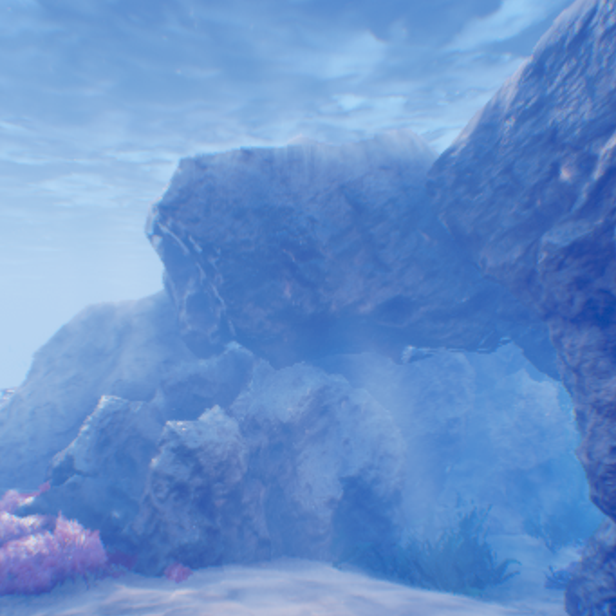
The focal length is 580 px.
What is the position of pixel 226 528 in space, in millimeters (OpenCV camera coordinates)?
(-1410, 3825, 9432)

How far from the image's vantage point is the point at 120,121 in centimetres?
2088

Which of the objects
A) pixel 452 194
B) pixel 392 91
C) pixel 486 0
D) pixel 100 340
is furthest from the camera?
pixel 392 91

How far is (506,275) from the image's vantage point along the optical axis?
915cm

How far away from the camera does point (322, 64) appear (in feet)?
57.0

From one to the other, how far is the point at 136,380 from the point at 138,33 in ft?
28.3

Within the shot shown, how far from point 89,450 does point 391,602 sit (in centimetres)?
599

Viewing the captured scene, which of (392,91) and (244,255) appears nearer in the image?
(244,255)

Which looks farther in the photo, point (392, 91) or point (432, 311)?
point (392, 91)

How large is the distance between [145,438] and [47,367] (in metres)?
4.26

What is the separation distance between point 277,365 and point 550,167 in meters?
5.97

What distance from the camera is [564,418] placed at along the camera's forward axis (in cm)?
1762

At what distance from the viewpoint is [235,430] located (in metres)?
10.1

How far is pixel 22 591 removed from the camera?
23.4ft

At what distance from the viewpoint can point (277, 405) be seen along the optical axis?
11.1m

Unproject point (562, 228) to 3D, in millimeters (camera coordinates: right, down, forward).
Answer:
(3303, -952, 8013)

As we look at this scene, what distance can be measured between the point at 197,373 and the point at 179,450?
297 cm

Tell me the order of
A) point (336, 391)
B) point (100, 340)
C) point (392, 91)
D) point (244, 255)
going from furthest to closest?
point (392, 91), point (100, 340), point (336, 391), point (244, 255)

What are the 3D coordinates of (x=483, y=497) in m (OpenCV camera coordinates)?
(4.77, 5.22, 15.31)

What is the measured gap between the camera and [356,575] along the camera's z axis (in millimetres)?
9360

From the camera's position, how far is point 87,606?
21.6ft

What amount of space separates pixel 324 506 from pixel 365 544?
157 cm

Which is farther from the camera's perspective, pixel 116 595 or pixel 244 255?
pixel 244 255
